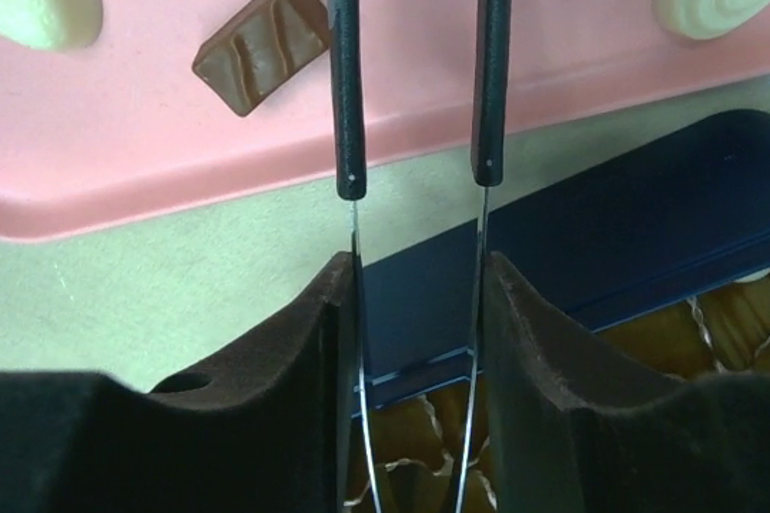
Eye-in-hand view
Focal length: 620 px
**Question:** How far away is the pink tray at (43, 146) from the hand's fingertips?
1) 12 cm
2) 7 cm
**Answer:** 1

**Question:** How far am I from the chocolate at (274, 39), measured at the fingertips?
1) 44 cm
2) 7 cm
3) 12 cm
4) 23 cm
**Answer:** 2

